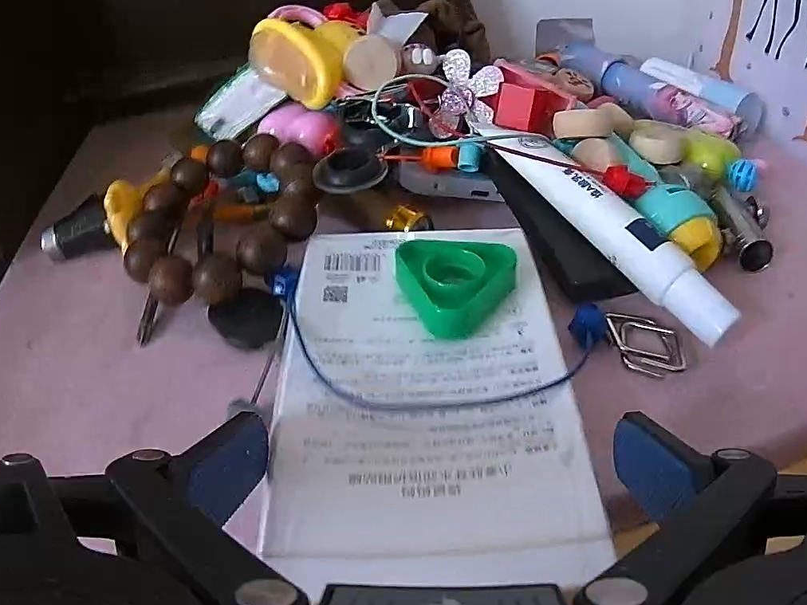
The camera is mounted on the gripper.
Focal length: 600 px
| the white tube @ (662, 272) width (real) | 1.9 cm. |
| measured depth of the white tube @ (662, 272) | 19.6 cm. |
